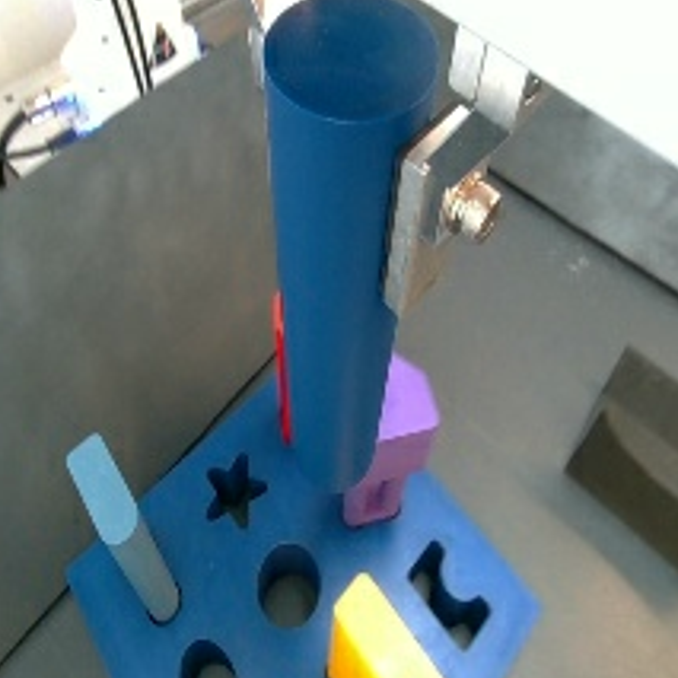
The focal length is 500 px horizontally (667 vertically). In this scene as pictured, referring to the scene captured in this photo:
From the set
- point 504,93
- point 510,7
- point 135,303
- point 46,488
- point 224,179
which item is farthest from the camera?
point 224,179

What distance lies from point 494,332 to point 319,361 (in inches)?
15.13

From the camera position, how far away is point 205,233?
434 mm

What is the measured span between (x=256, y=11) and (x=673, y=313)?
55.6 cm

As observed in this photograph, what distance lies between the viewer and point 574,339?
1.692ft

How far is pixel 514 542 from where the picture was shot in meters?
0.412

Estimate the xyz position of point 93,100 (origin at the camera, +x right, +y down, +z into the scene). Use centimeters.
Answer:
(-27.1, -19.9, 53.3)

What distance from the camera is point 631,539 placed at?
1.373ft

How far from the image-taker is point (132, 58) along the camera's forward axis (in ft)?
1.589

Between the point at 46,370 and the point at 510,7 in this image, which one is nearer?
the point at 510,7

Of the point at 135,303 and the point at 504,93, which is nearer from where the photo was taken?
the point at 504,93

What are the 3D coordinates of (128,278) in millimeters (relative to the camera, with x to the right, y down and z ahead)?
(-170, -37, 394)

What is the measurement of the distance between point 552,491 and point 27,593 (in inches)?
16.50

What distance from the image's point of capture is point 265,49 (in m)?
0.119

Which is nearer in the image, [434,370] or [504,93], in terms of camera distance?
[504,93]

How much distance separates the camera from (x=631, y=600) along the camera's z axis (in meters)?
0.395

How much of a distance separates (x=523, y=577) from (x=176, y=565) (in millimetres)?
264

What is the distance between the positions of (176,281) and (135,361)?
61 mm

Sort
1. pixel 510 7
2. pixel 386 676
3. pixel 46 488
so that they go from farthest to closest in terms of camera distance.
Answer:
pixel 46 488 → pixel 386 676 → pixel 510 7

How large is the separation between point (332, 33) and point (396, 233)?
0.041 metres

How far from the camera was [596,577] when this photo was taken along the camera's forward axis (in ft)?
1.320

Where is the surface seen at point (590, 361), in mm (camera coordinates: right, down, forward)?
(249, 16, 502)

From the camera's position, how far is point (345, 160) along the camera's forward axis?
0.376 ft
